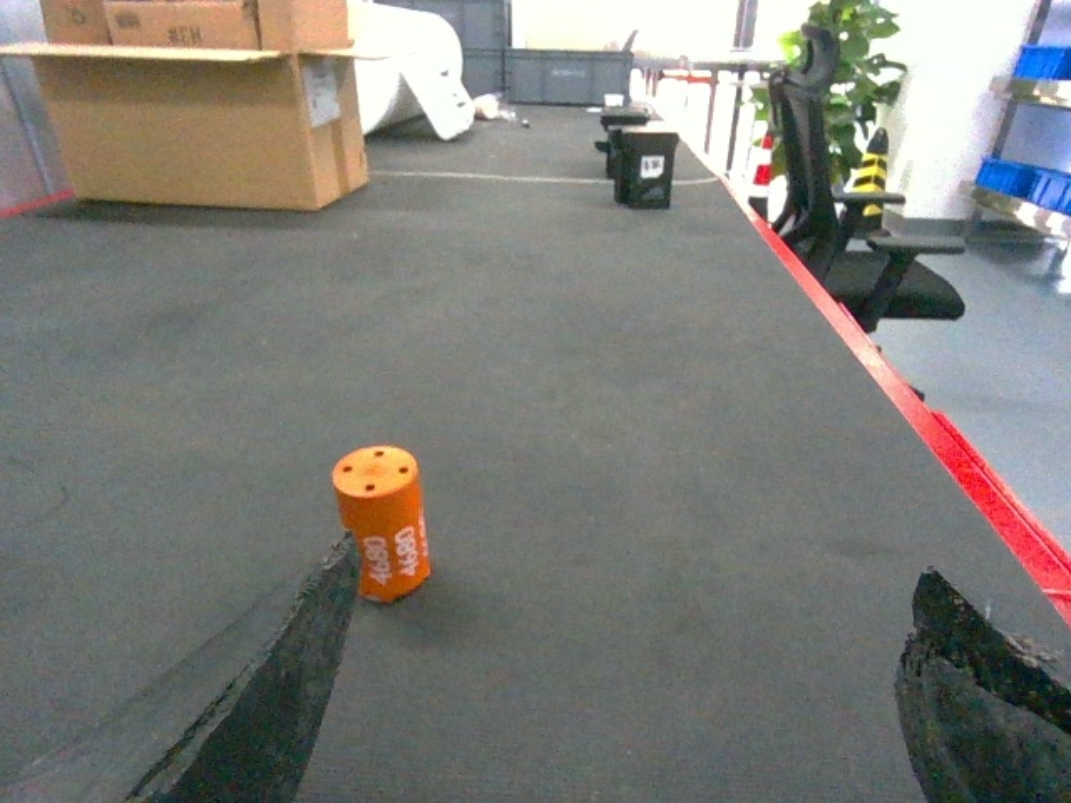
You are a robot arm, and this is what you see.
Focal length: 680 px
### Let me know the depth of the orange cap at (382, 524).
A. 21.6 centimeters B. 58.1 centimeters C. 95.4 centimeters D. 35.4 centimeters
D

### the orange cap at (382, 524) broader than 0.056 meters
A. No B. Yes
A

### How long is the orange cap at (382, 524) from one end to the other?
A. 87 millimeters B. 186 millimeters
A

